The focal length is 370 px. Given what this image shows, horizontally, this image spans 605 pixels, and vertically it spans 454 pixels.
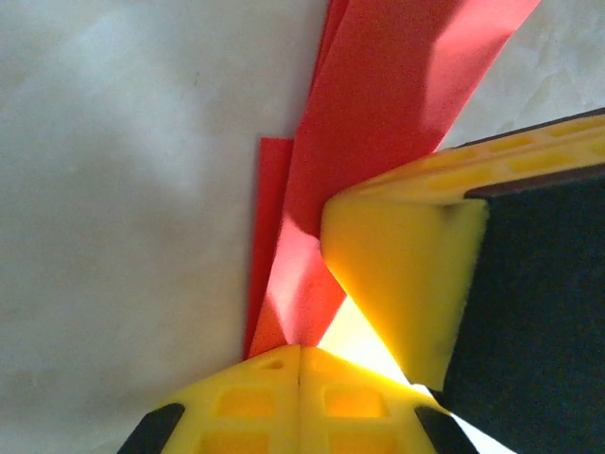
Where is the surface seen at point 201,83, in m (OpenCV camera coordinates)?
(-0.016, -0.025, 0.063)

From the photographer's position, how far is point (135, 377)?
72 millimetres

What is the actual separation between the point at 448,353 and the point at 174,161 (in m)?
0.06

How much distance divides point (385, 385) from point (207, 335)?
3.7cm

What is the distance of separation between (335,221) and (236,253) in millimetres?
21

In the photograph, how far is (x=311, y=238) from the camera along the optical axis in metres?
0.08

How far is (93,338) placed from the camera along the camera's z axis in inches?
2.56

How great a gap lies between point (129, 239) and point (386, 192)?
4.6 cm

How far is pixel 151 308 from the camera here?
6.9 cm

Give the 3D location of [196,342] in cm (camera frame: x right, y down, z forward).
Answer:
(-2.1, 2.3, 7.7)

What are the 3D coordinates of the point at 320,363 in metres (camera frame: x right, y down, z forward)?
(0.005, 0.029, 0.081)

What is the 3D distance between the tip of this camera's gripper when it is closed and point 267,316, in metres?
0.02

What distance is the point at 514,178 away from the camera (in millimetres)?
52

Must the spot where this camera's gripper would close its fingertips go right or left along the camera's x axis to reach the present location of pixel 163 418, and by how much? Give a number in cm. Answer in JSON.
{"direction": "left", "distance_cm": 2.2}

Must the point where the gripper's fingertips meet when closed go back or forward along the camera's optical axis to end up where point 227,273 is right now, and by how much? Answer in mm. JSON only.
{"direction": "back", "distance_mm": 17}

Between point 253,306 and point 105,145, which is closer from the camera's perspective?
point 105,145

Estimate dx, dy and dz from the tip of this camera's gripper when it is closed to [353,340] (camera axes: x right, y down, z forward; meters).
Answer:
(0.015, -0.003, 0.011)

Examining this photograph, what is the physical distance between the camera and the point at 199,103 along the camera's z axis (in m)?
0.06

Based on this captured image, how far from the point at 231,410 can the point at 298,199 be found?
1.72 inches

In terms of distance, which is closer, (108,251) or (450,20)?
(108,251)

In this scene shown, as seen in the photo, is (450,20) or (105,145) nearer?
(105,145)

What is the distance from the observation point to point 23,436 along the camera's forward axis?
0.207 feet

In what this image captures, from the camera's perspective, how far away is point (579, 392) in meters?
0.05

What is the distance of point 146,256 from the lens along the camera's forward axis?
0.07 meters

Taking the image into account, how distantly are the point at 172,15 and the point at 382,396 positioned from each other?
0.07 metres
